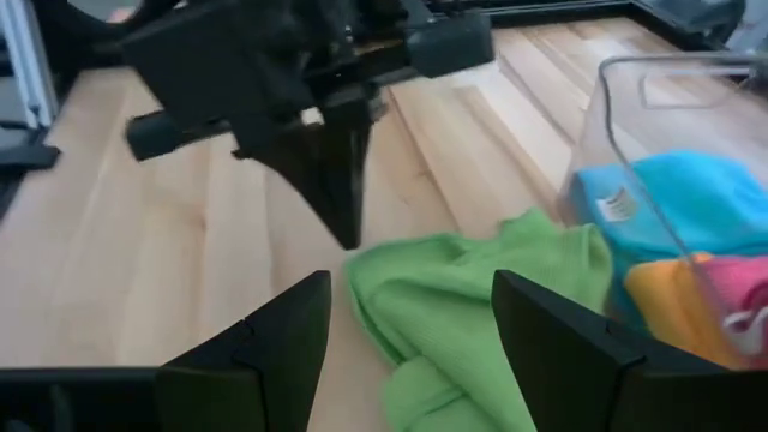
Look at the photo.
<question>5 cm forward along the gripper axis — would that still leave it short of the green cloth at (x=420, y=280)?</question>
<answer>yes</answer>
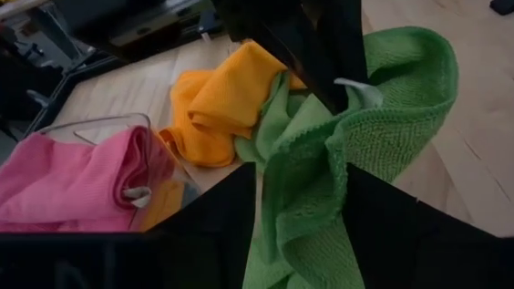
<question>20 cm forward along the gripper axis — would that still leave it short of the pink towel at (x=51, y=192)?</question>
<answer>no</answer>
